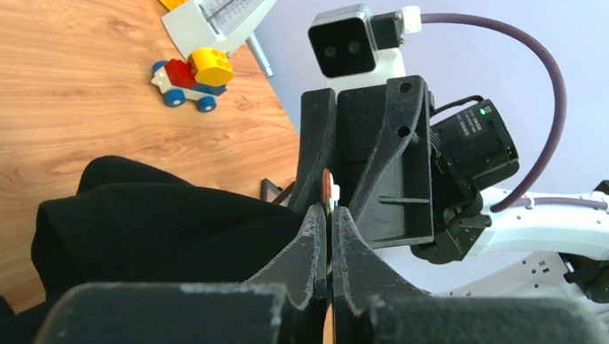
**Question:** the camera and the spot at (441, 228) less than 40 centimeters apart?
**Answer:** Yes

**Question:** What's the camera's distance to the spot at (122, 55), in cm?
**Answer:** 51.0 centimeters

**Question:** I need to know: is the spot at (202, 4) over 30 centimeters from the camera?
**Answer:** Yes

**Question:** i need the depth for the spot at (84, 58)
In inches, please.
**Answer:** 17.9 inches

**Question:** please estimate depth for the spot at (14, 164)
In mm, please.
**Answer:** 335 millimeters

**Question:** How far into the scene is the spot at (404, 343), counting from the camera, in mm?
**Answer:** 31 millimeters

